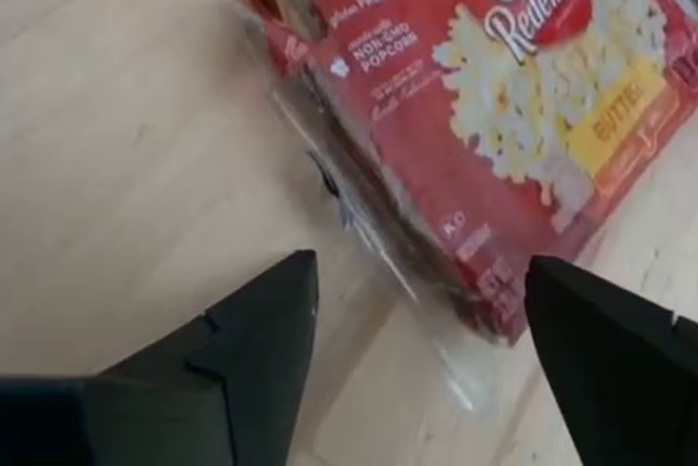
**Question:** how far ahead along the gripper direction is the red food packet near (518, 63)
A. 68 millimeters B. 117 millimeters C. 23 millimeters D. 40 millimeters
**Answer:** D

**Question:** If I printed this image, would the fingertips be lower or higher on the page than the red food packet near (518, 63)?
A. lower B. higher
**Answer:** A

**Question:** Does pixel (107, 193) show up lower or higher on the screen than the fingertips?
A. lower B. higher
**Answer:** B

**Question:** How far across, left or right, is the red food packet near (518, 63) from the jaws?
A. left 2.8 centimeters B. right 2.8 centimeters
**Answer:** B

